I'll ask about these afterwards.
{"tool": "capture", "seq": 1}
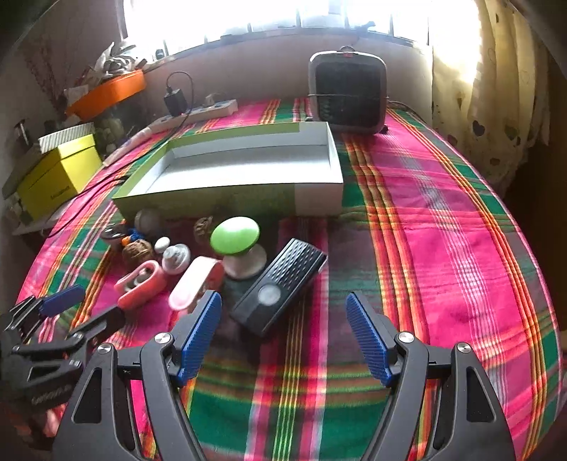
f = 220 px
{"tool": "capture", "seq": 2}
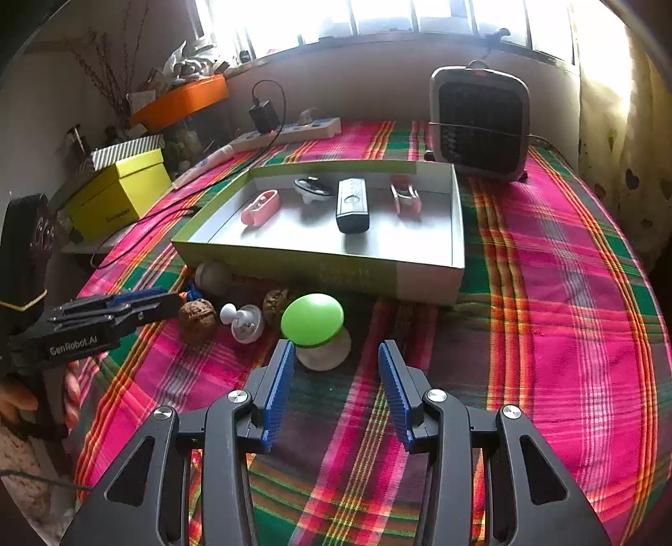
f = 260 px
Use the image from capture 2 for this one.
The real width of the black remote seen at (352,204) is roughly 2.6 cm.
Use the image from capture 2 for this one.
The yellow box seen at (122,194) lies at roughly 34.8 cm from the camera.
